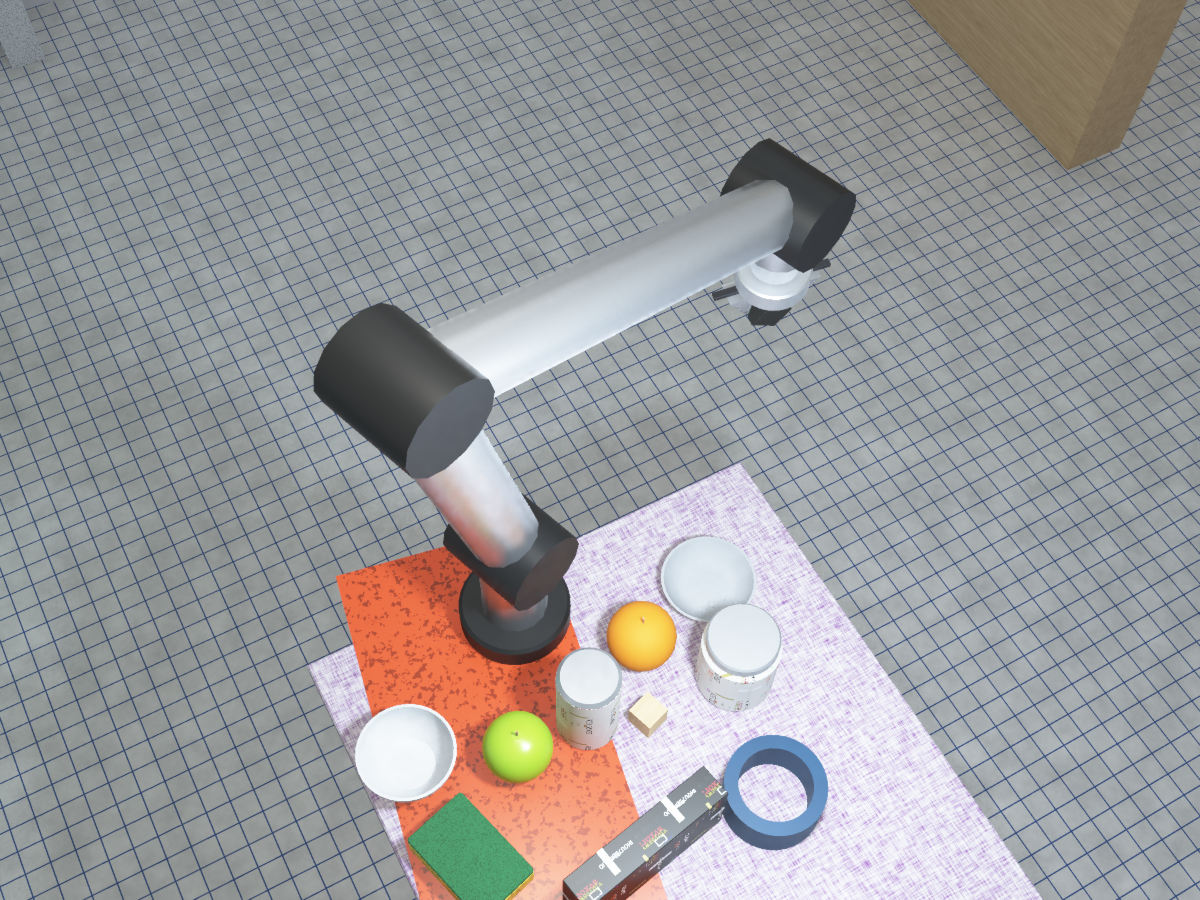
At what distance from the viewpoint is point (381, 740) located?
1508 millimetres

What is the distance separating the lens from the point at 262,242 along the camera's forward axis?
2956 millimetres

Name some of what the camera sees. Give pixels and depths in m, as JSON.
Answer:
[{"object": "can", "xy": [588, 698], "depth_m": 1.422}, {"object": "cube", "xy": [647, 714], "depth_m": 1.513}]

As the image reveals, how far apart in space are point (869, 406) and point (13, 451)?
63.08 inches

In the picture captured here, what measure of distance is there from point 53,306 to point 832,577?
159.6 centimetres

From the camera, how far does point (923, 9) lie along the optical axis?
10.920 feet

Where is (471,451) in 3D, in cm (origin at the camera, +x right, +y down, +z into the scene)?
(-10.3, 0.1, 116.9)

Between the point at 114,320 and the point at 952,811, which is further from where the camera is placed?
the point at 114,320

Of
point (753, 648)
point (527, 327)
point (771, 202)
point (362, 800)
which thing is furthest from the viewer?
point (362, 800)

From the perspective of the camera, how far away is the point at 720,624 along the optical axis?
1.487 meters

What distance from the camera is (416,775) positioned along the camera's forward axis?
4.917 feet

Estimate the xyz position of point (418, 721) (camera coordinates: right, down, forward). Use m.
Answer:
(-0.189, 0.283, 1.513)

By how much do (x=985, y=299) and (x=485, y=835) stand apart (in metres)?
1.855

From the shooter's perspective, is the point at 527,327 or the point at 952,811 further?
the point at 952,811

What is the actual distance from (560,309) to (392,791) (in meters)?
0.587

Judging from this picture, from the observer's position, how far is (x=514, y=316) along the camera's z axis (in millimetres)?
1137

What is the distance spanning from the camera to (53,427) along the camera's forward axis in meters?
2.712

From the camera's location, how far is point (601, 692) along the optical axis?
142.5cm
